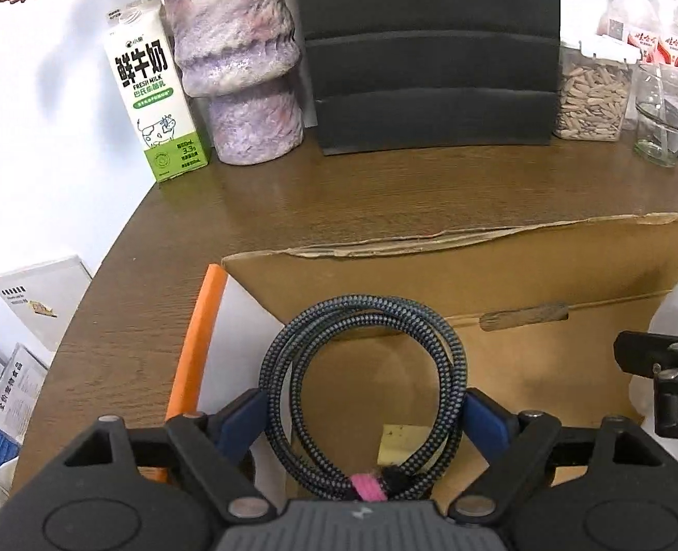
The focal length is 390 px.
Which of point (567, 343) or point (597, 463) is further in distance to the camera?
point (567, 343)

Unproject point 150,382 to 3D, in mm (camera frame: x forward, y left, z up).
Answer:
(229, 127, -69)

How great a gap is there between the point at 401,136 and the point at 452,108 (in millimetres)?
62

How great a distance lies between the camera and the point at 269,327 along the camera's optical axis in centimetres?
20.0

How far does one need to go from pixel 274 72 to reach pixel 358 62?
3.33 inches

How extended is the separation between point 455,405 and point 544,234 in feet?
0.331

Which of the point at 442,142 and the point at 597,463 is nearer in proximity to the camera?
the point at 597,463

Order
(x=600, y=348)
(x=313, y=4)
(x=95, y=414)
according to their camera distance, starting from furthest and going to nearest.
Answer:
(x=313, y=4) → (x=95, y=414) → (x=600, y=348)

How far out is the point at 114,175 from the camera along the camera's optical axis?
558 millimetres

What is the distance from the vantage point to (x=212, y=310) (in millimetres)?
166

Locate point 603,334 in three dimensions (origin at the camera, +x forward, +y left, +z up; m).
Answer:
(0.192, -0.159, -0.034)

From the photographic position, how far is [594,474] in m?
0.056

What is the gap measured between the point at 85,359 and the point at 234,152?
271 millimetres

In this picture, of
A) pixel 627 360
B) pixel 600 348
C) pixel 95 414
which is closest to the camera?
pixel 627 360

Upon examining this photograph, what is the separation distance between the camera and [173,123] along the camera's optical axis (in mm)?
404

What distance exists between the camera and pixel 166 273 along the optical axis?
12.19 inches

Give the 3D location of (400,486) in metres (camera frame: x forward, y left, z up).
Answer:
(0.119, -0.021, -0.073)

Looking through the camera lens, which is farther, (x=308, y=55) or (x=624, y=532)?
(x=308, y=55)

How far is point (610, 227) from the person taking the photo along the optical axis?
16.6 cm

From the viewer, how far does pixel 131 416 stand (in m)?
0.212

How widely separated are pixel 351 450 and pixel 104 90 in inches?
22.98

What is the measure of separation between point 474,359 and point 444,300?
3.7 centimetres

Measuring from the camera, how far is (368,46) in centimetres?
32.7
